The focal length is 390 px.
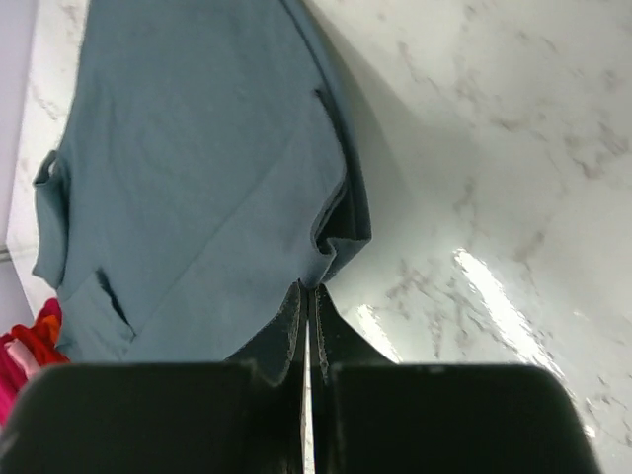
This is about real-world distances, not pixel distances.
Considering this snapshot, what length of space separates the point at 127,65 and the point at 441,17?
28.1cm

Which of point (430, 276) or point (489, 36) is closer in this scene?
point (489, 36)

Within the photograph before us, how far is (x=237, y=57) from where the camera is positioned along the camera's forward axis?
0.24 metres

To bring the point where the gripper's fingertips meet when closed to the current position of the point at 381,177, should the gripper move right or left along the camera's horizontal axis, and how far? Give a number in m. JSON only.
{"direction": "right", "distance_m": 0.036}

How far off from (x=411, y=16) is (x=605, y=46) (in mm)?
77

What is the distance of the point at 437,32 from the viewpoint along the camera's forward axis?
0.17 meters

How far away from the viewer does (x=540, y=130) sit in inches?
5.80

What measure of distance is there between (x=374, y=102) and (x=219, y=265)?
178mm

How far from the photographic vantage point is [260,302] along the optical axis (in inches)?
10.85

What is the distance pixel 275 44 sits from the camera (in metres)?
0.22

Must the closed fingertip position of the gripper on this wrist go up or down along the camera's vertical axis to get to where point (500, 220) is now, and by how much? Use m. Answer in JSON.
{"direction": "up", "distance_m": 0.028}

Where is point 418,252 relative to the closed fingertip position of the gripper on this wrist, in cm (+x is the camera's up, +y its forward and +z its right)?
(1.4, 4.2, 5.3)

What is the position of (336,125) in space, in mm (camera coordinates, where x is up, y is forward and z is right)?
(58, 201, 11)

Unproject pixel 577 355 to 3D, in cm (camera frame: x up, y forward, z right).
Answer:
(-4.7, 15.4, 10.6)

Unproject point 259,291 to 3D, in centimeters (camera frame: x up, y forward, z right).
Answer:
(-3.8, 27.4, -3.9)

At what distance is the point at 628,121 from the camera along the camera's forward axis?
5.12 inches

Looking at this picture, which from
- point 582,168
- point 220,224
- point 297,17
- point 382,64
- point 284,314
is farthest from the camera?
point 220,224

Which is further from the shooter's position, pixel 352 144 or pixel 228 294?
pixel 228 294

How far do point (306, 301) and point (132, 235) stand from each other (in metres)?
0.33

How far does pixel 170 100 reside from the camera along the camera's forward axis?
0.30m

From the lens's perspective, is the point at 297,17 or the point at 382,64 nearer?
the point at 382,64

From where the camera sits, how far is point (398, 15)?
0.573 feet

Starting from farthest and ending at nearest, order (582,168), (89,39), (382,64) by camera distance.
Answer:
1. (89,39)
2. (382,64)
3. (582,168)

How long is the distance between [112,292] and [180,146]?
9.91 inches

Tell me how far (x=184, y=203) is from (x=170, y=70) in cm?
10.4

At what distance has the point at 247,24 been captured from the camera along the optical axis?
0.754ft

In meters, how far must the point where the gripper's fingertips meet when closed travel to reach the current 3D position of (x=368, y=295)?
0.08
